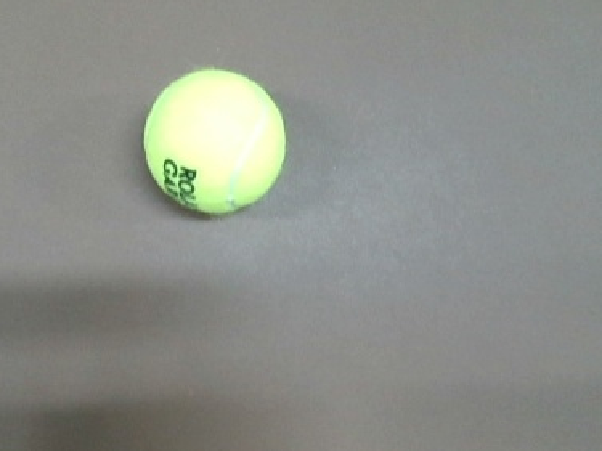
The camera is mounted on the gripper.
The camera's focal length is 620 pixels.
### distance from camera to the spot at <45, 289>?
31.4 cm.

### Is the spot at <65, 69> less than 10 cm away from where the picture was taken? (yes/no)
No.

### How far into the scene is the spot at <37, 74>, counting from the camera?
32.0 cm.

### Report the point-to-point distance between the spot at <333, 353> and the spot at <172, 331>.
8.7 cm.

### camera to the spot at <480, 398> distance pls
34.7 cm.

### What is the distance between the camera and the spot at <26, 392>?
30.9 cm.

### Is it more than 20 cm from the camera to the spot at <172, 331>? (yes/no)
Yes.

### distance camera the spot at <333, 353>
33.6 cm.

